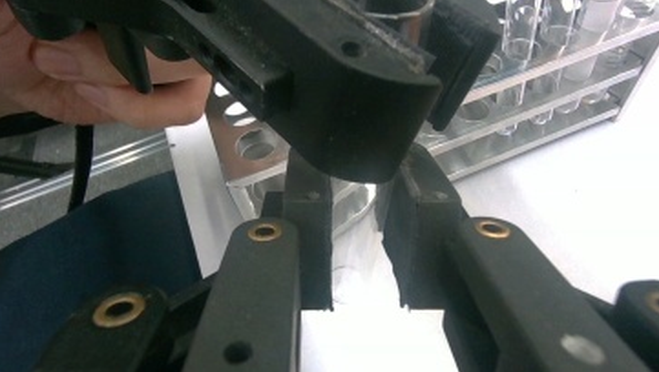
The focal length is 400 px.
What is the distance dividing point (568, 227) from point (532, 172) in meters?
0.039

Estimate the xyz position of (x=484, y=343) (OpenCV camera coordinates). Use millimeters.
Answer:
(26, 26, 66)

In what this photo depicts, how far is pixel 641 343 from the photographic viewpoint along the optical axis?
0.056 m

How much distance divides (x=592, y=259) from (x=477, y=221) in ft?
0.545

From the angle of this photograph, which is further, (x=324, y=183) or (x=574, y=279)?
(x=574, y=279)

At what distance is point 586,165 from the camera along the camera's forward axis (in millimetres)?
237

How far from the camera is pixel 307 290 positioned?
0.269 feet

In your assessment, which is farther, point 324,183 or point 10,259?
point 10,259

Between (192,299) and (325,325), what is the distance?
0.140m

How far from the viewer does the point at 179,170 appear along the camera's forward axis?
10.81 inches

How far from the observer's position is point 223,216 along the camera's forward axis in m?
0.246

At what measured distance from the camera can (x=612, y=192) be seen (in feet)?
0.737

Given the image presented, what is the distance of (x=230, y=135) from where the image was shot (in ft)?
0.596

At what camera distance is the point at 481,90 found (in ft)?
0.604

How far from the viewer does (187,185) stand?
0.870 ft

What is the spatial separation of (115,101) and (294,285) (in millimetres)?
120

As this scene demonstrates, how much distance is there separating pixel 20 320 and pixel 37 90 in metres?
0.167

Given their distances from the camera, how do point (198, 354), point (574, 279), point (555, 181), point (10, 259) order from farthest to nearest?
point (10, 259), point (555, 181), point (574, 279), point (198, 354)

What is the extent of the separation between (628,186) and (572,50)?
0.091m

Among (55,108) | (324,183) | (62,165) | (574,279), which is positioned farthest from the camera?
(62,165)

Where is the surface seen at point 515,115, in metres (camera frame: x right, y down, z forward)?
(0.100, -0.038, 0.212)

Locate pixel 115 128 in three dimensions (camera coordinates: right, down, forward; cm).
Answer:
(-71.1, -19.2, 130.5)

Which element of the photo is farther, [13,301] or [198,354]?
[13,301]
